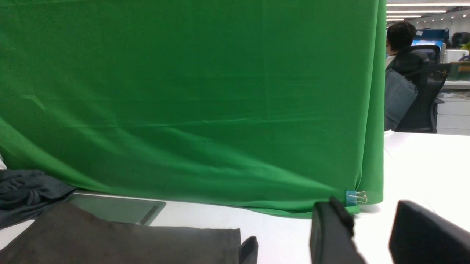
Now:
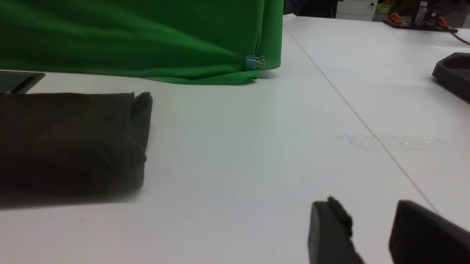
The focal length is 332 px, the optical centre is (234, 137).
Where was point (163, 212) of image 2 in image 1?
out of view
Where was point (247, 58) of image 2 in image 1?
[348, 194]
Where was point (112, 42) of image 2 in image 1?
[223, 177]
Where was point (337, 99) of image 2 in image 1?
hidden
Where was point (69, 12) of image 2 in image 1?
[191, 153]
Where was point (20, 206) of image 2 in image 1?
out of view
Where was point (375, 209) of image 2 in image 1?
out of view
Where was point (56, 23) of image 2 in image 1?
[180, 162]
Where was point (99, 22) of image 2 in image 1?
[214, 161]
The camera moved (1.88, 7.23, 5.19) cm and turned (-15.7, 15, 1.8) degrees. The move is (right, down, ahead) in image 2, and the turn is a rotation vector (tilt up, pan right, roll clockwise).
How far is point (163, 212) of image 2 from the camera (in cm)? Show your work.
Same point in image 1: out of view, so can't triangulate
Estimated depth ≈ 32.2 cm
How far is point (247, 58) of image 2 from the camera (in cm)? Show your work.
Same point in image 1: (348, 194)
Lens distortion: small
With the camera's turn undone = (348, 194) rotated by (15.7, -15, -1.8) degrees = (256, 99)
Disparity in y = 99 - 58 = 41 px
Pixels from centre = 99 - 137 = -38 px
Depth = (focal length × move down - pixels from centre × move ahead) / disparity = (332 × 7.23 - (-38) × 5.19) / 41 = (2400.36 - (-197.22)) / 41 = 2597.58 / 41 = 63.4 cm
